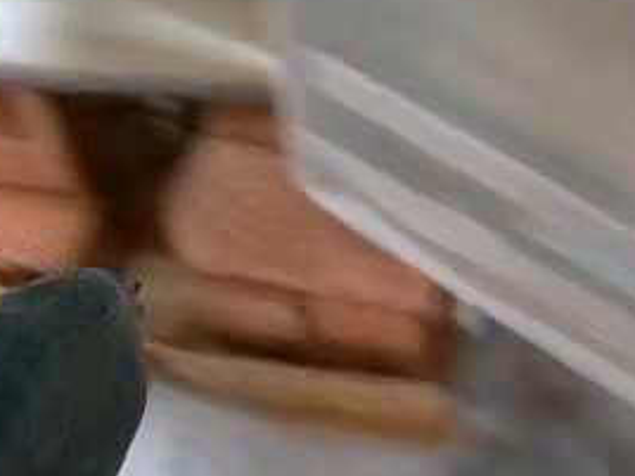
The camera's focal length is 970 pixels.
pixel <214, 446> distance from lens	835 millimetres
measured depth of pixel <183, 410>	854 millimetres
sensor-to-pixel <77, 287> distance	93 millimetres
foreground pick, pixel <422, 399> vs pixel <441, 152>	Pixel <441, 152>
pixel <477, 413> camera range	825 millimetres
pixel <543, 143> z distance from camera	471 millimetres
